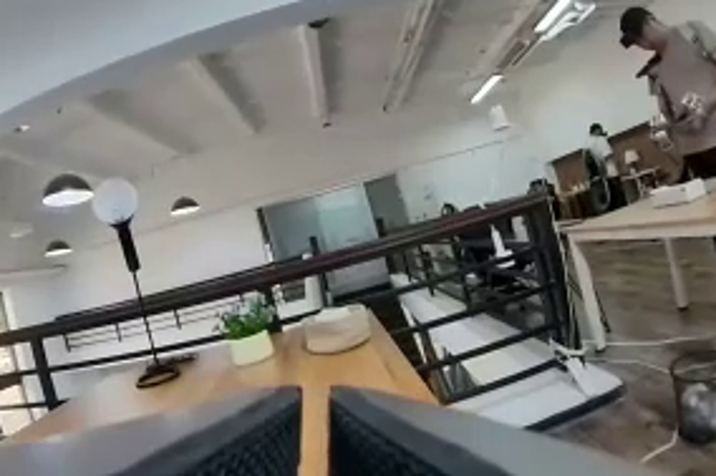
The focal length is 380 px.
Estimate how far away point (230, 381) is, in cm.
97.1
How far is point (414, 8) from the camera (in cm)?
438.0
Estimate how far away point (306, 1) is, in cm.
173.1
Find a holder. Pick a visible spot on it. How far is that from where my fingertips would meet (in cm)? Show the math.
Where the fingertips would meet: at (287, 387), depth ≈ 10.7 cm
Holder: at (336, 331), depth ≈ 97.2 cm
Forward = object depth - fingertip depth = 97.2 - 10.7 = 86.5 cm
Right of the fingertips ≈ 7.4 cm
Down from the fingertips ≈ 26.9 cm
Distance = √(forward² + right² + down²) = √(86.5² + 7.4² + 26.9²) = 90.9 cm
